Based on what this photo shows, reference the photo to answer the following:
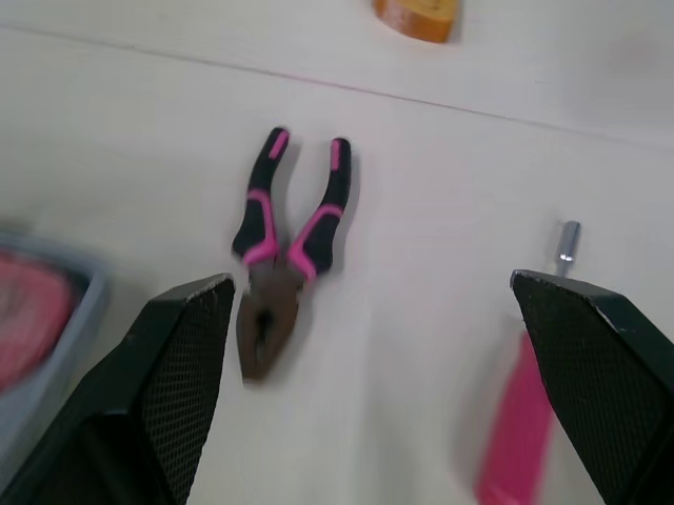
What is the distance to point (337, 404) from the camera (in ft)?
0.59

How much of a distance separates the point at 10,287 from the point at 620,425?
203 millimetres

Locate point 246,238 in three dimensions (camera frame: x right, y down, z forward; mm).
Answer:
(-45, -8, 203)

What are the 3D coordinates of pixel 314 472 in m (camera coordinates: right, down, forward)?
(-0.010, 0.088, 0.165)

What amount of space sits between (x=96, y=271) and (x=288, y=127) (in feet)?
0.46

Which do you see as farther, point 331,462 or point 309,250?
point 309,250

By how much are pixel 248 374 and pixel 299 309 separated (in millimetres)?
40

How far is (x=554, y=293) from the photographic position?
8.4 cm

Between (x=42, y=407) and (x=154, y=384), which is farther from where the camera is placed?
(x=42, y=407)

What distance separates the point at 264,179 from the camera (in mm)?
226

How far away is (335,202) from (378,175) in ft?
0.15

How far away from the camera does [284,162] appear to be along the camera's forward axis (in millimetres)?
246

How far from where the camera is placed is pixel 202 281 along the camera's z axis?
96mm

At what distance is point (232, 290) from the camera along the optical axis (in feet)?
0.34

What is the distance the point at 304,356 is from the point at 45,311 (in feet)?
0.35

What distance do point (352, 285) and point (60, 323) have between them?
0.13m

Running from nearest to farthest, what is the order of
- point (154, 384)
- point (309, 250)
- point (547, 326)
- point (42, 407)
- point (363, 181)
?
point (154, 384)
point (547, 326)
point (42, 407)
point (309, 250)
point (363, 181)

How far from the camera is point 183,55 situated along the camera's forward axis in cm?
29.2

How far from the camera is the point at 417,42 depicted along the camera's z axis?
342 millimetres

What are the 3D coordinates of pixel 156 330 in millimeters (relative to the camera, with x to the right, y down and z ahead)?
(-30, 13, 67)

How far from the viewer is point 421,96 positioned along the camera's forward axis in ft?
0.99

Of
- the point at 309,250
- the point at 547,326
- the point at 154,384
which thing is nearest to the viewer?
the point at 154,384
